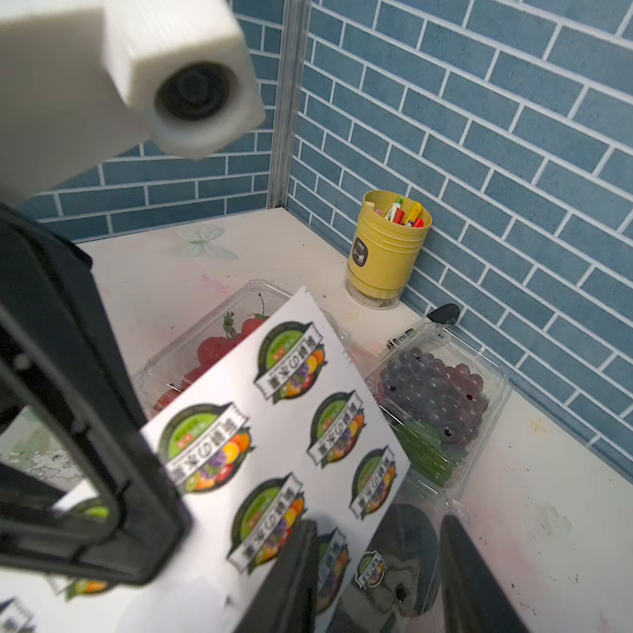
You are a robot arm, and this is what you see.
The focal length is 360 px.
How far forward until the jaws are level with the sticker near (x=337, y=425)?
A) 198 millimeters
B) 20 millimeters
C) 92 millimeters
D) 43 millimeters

B) 20 millimeters

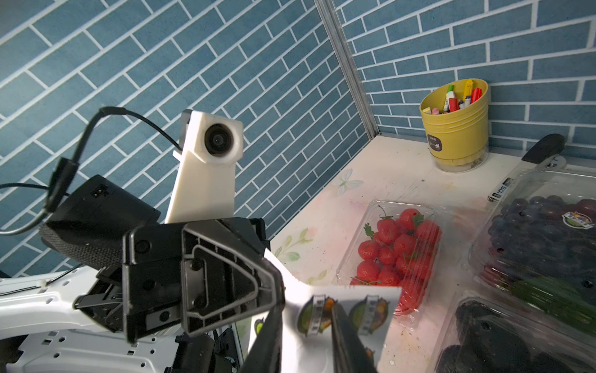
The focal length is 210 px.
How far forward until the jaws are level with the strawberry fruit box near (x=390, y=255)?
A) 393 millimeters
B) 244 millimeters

B) 244 millimeters

